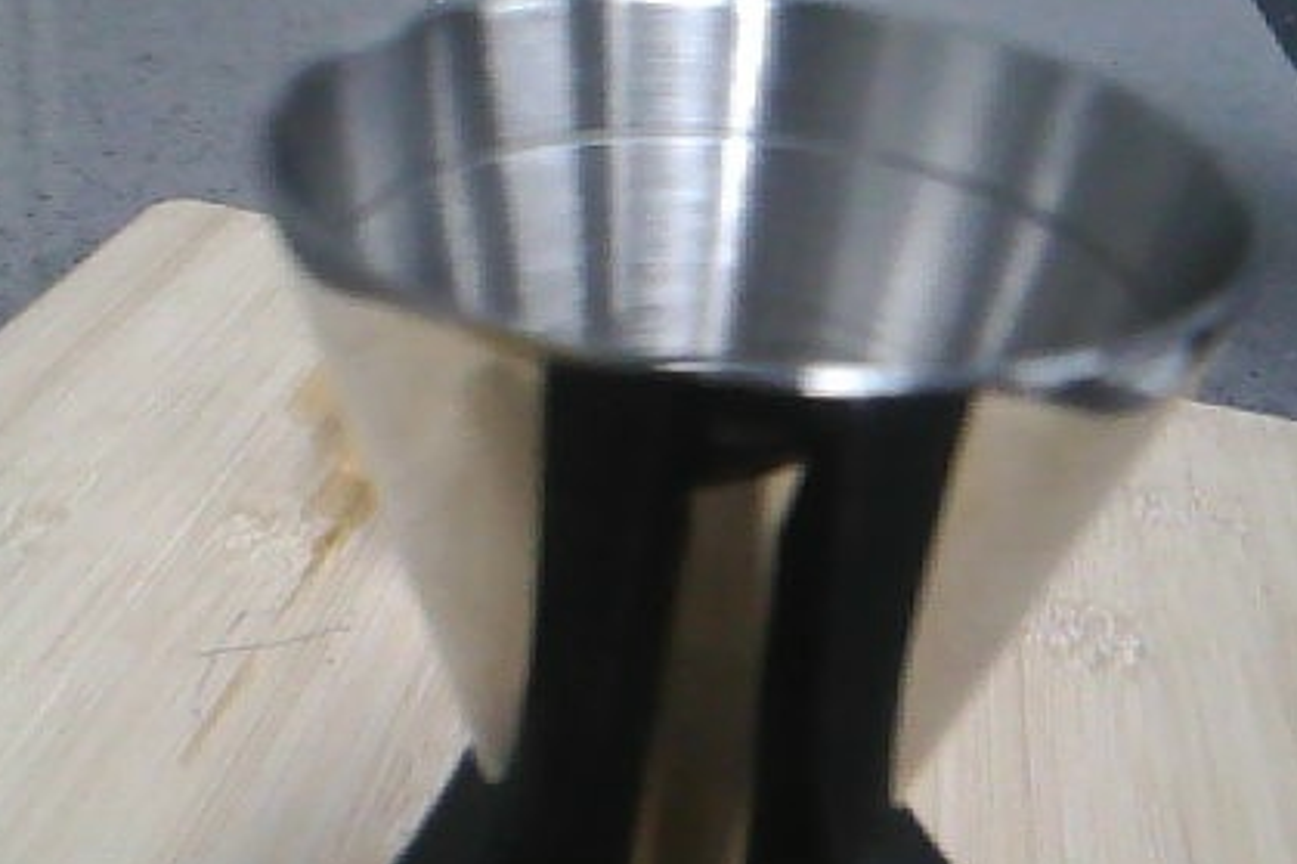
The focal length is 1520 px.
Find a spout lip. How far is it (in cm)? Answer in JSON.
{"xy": [413, 122], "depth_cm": 8.6}
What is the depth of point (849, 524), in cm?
5.9
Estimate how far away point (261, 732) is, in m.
0.19
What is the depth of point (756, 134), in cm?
9.3
